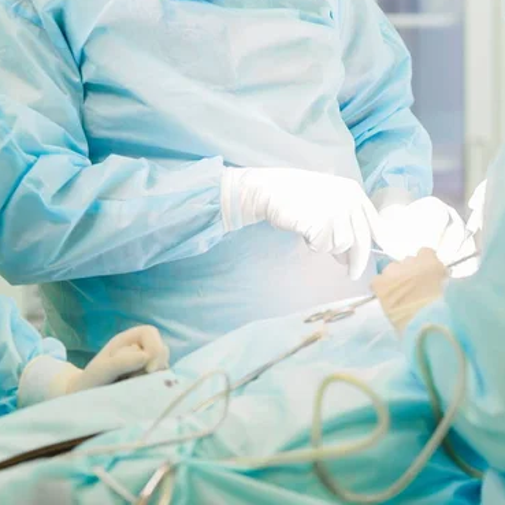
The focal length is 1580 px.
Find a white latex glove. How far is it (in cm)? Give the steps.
Location: (304, 210)
Edge pixels: (222, 181), (377, 233)
Apparent size = √((377 − 222)² + (233 − 181)²) = 163 px
Physical size ≈ 20.1 cm
Distance from the camera = focal length × physical size ÷ apparent size = 1580 × 20.1 ÷ 163 = 194.8 cm
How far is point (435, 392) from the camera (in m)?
1.50
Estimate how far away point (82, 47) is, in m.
1.99
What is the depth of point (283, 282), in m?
2.06
